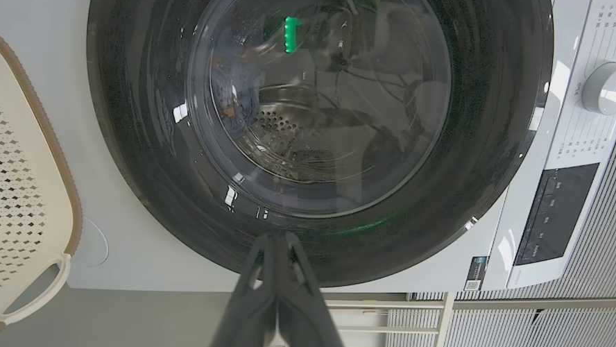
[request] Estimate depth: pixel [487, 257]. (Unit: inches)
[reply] 17.3
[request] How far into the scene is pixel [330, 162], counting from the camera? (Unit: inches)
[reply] 16.4
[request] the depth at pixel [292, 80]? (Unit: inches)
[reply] 15.0
